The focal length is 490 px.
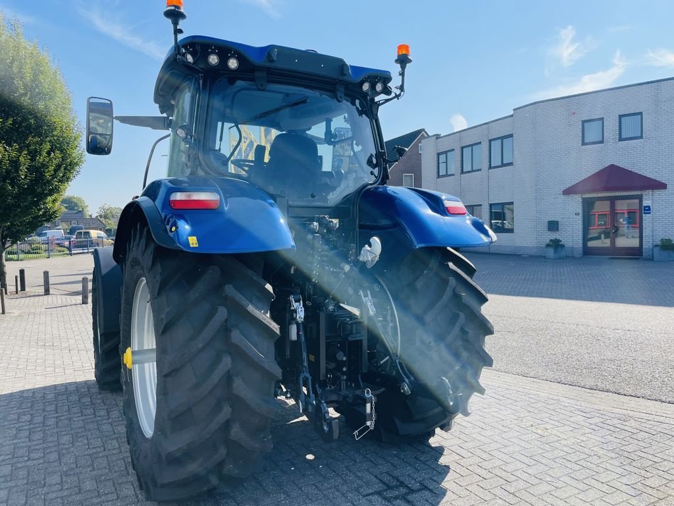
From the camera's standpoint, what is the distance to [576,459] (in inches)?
134

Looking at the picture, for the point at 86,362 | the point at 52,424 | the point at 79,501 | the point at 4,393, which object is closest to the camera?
the point at 79,501

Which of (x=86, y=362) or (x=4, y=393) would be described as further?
(x=86, y=362)

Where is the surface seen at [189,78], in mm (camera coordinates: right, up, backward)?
(-1044, 1229, -3482)

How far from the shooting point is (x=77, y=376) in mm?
5746

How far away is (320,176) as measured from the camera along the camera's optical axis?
3584 mm

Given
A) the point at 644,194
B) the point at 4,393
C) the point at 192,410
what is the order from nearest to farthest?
the point at 192,410
the point at 4,393
the point at 644,194

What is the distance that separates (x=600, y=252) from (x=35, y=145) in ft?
68.1

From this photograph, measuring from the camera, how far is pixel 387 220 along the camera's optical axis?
3.40 m

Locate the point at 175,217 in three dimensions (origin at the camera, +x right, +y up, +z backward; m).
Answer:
(-0.81, 0.18, -2.48)

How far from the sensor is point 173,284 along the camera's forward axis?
2531mm

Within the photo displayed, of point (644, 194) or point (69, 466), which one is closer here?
point (69, 466)

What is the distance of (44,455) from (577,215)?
22074 mm

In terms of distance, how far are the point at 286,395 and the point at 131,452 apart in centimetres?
98

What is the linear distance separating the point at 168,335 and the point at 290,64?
6.55 ft

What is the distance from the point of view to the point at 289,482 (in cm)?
307

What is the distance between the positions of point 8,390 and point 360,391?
4.31 m

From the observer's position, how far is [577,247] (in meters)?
21.5

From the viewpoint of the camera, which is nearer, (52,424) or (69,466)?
(69,466)

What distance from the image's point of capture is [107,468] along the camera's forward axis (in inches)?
131

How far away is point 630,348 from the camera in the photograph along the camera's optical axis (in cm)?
677

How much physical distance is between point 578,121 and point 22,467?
23.0 metres

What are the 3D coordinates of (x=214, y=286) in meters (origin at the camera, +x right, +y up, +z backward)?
(-0.62, -0.17, -2.51)
